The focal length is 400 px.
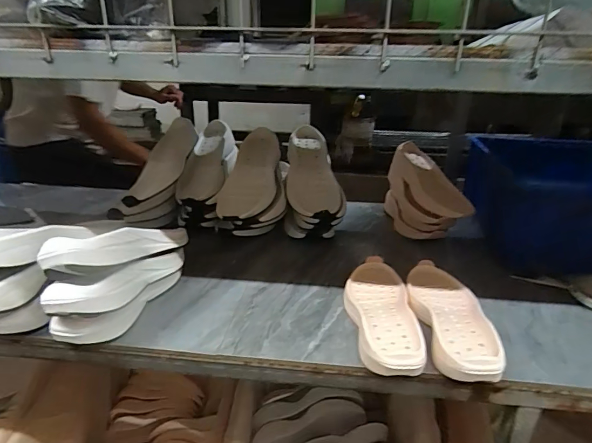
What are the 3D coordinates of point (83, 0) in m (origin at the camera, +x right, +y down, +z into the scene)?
(-0.200, -0.208, 0.377)

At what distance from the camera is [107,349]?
557 mm

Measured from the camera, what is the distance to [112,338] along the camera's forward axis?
1.811ft

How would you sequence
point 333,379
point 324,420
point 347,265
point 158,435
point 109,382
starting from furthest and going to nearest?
point 109,382, point 158,435, point 324,420, point 347,265, point 333,379

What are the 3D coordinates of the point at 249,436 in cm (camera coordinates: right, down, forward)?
(-12.4, 56.8, 105.1)

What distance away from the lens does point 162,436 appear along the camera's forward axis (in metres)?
1.147

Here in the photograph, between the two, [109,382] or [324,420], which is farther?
[109,382]

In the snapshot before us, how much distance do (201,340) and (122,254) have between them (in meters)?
0.161

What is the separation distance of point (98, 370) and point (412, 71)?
4.504 ft

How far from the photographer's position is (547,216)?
0.828 metres

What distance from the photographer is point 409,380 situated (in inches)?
20.56

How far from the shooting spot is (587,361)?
20.96 inches

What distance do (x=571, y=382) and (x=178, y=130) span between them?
2.844 feet

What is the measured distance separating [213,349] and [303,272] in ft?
0.905

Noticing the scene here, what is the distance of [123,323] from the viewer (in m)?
0.573

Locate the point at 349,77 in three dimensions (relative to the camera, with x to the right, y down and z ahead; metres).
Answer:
(0.051, -0.137, 0.380)

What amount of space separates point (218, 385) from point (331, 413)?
38.7cm

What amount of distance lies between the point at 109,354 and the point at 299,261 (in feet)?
1.273

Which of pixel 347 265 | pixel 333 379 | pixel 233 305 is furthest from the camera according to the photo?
pixel 347 265

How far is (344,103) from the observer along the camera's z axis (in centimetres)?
175.1

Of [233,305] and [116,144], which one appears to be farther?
[116,144]

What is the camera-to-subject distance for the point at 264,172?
2.940 ft

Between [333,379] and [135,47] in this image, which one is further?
[333,379]
